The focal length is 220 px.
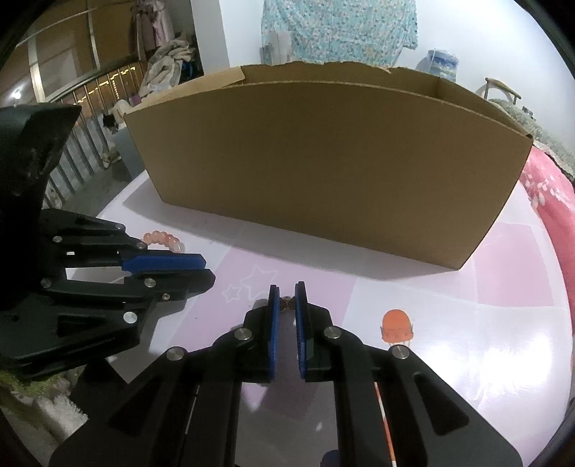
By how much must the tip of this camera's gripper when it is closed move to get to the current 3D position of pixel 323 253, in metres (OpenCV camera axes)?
(0.026, -0.026, 0.026)

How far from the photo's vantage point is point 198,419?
0.039 m

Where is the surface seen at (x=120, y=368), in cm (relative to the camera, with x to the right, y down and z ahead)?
(-11.7, 9.3, 10.4)

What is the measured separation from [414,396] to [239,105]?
0.471ft

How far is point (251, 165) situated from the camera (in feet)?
0.438

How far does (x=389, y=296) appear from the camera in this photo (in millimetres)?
127

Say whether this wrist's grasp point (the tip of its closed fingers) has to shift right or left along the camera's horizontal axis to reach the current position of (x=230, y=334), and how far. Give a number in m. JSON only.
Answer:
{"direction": "left", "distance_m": 0.022}

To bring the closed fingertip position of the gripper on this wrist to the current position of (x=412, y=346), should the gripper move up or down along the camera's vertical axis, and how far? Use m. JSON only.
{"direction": "down", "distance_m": 0.027}

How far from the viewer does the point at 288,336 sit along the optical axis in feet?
0.390

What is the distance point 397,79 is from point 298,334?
30.1 cm

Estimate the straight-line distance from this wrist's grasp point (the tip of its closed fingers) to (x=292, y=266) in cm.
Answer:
2.8

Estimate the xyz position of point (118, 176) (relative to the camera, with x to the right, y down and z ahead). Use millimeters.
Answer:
(-1362, -499, 1383)

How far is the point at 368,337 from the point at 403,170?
9.3 cm

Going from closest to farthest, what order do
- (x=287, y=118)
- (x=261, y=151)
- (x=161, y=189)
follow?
(x=287, y=118), (x=261, y=151), (x=161, y=189)

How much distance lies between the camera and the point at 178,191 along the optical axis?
0.190 metres

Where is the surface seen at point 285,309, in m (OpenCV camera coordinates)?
(0.000, 0.043, 0.129)

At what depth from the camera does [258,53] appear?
4.694 feet

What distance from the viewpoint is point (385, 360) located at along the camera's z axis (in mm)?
65

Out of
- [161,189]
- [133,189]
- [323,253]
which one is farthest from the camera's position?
[133,189]

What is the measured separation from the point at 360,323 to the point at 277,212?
0.095m

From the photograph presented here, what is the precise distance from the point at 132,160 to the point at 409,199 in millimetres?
1554

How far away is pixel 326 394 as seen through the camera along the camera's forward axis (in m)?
0.094

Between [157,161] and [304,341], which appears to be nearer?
[304,341]

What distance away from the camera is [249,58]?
1.372m

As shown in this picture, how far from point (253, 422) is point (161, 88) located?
1905 mm

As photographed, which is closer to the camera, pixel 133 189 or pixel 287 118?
pixel 287 118

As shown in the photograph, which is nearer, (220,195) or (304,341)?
(304,341)
